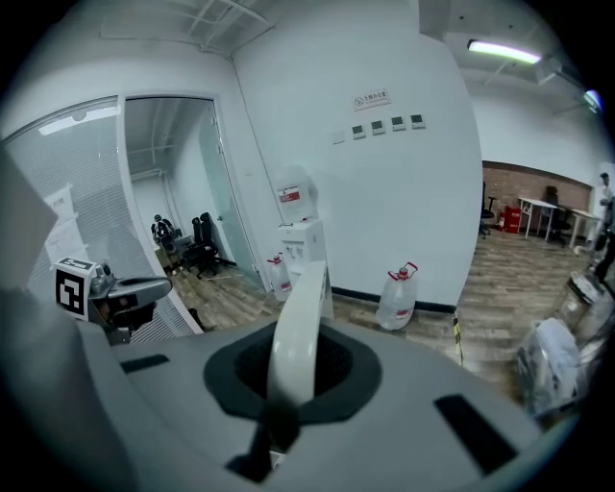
Operator: Say the depth of the spot at pixel (234,317). Answer in feet.
Robot: 4.6
Operator: distance from camera to the spot at pixel (239,153) in feet?
Robot: 4.0
Operator: What's the depth of the spot at pixel (366,269) in this frame in feet?
Robot: 3.9
